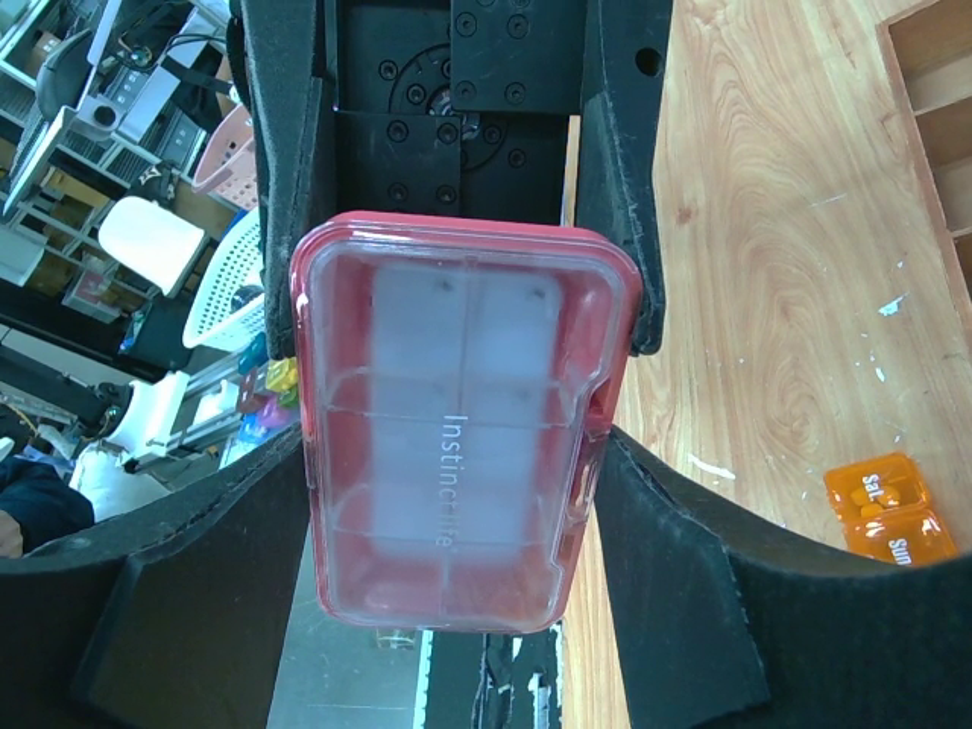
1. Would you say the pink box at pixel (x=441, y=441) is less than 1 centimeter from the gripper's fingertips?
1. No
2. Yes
1
